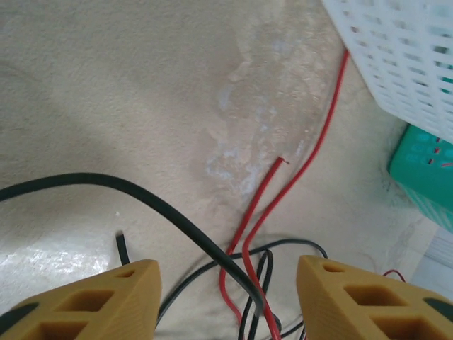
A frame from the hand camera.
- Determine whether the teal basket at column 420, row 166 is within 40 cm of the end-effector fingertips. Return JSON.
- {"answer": true}
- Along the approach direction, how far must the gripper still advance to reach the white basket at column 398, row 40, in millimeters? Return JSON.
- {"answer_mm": 61}
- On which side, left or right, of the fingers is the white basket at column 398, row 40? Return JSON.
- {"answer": "right"}
